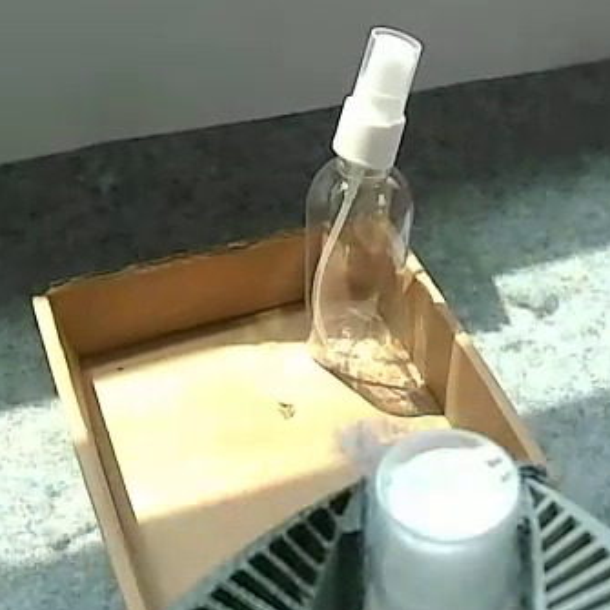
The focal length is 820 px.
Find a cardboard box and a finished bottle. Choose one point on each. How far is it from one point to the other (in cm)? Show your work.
Cardboard box: pixel (210, 445), depth ≈ 33.4 cm
Finished bottle: pixel (359, 261), depth ≈ 32.1 cm
Gap across the image ≈ 9.5 cm
Depth gap = 33.4 − 32.1 = 1.3 cm
Straight-line distance = √(gap across the image² + depth gap²) = √(9.5² + 1.3²) = 9.6 cm
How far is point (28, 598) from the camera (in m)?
0.29
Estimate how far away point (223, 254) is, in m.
0.35
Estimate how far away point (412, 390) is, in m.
0.36
